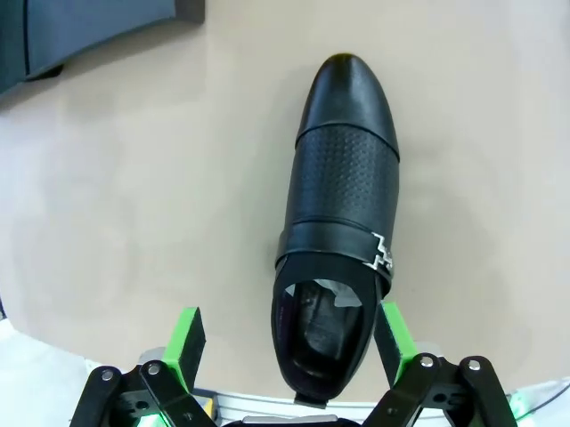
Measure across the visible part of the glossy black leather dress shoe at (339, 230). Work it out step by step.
Actual span: about 7.7 cm
Edges: (285, 223), (391, 238)
Span in the image = sqrt((391 - 285)^2 + (238 - 223)^2) = 107 px
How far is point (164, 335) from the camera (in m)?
0.34
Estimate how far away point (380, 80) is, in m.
0.26
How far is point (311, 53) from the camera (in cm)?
26.7
